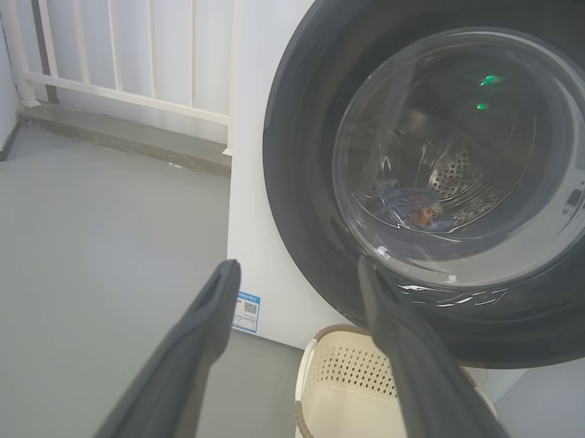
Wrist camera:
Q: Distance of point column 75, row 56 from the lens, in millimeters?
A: 1337 mm.
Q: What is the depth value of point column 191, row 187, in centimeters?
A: 126.9 cm.
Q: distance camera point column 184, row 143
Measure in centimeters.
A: 142.4 cm.
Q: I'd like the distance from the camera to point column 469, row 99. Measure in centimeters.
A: 37.0 cm.
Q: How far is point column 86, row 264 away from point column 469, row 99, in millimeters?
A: 920 mm.
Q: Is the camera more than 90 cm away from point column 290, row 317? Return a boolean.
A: False
